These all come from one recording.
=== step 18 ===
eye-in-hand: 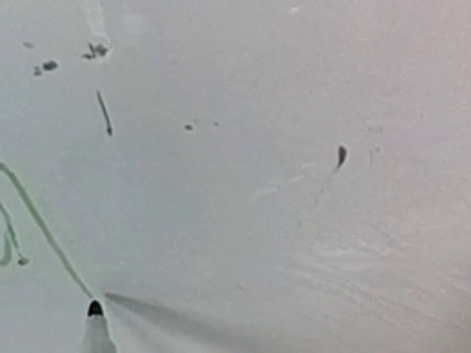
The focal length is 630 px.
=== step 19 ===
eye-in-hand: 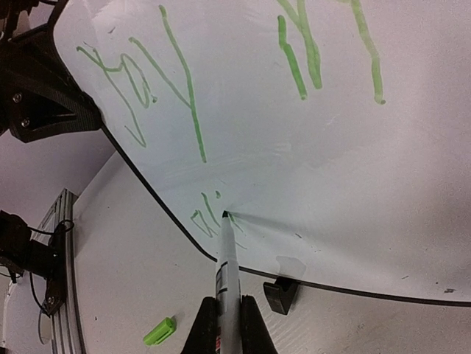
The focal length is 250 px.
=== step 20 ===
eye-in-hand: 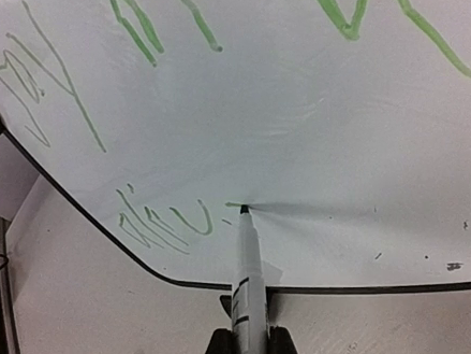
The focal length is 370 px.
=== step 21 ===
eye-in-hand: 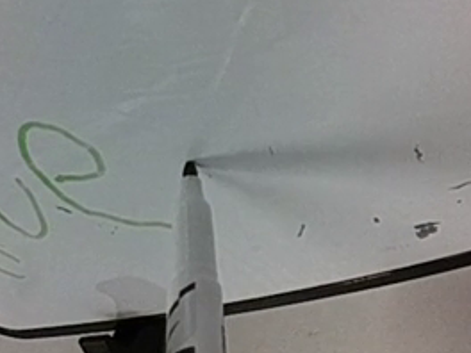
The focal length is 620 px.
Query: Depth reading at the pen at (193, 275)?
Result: 4.3 in
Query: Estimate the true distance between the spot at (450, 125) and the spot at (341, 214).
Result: 1.5 in
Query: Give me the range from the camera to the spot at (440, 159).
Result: 5.0 in
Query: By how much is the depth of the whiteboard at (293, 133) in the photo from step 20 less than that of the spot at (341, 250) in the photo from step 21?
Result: 1.8 in
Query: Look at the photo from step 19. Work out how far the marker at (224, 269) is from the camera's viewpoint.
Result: 4.1 in
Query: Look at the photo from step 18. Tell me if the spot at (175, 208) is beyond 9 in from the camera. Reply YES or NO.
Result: NO
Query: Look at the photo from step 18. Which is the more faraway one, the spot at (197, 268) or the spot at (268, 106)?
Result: the spot at (197, 268)
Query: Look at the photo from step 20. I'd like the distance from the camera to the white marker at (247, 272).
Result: 4.4 in
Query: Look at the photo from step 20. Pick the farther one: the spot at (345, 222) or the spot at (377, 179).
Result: the spot at (345, 222)
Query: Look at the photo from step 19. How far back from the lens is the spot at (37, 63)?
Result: 4.4 in
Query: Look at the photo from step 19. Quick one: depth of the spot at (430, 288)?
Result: 3.8 in
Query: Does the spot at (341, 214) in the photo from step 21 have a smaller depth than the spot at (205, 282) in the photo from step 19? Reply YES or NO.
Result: YES
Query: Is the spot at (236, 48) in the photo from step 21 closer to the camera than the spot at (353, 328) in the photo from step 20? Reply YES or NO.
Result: YES
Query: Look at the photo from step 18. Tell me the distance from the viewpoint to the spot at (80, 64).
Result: 4.1 in
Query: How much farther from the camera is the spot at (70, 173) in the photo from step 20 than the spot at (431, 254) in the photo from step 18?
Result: 3.2 in
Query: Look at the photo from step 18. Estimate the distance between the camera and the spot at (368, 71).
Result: 3.3 in
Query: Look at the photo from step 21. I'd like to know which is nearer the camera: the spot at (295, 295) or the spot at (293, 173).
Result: the spot at (293, 173)
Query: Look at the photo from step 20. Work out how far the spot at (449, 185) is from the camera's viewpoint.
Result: 4.2 in
